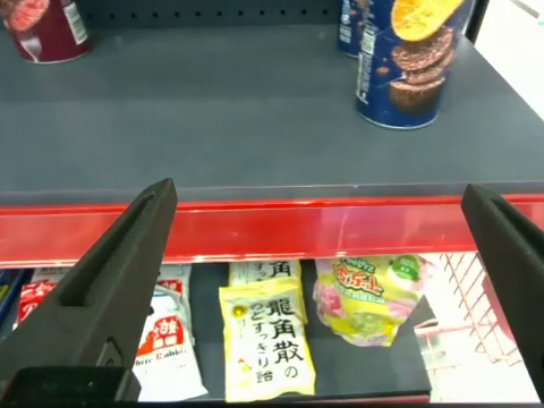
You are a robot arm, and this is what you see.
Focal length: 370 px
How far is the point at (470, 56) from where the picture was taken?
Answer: About 36.6 cm.
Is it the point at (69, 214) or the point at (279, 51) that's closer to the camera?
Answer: The point at (69, 214).
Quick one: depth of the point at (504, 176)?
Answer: About 22.6 cm.
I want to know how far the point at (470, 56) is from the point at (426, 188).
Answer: About 22.6 cm.
